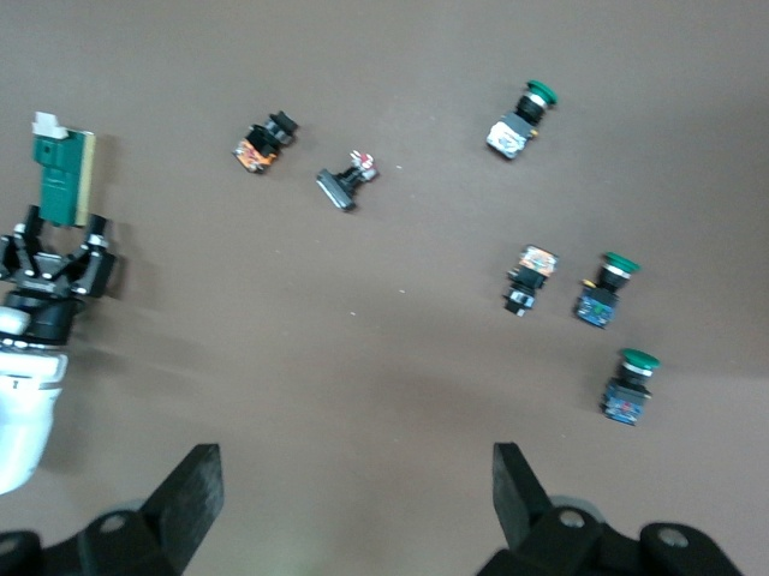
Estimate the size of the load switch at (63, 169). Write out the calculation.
Real size ≈ 12.6 cm
Endpoints: (63, 126), (63, 226)
Apparent size = 226 - 126 = 100 px
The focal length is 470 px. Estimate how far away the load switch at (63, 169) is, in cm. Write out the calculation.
Distance from the camera = focal length · real size / apparent size = 470 · 12.6 / 100 = 59.2 cm
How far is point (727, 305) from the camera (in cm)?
50.4
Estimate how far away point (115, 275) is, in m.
0.629
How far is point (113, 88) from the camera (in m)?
0.592
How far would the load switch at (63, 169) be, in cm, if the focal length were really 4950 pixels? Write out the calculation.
Distance from the camera = focal length · real size / apparent size = 4950 · 12.6 / 100 = 623.7 cm
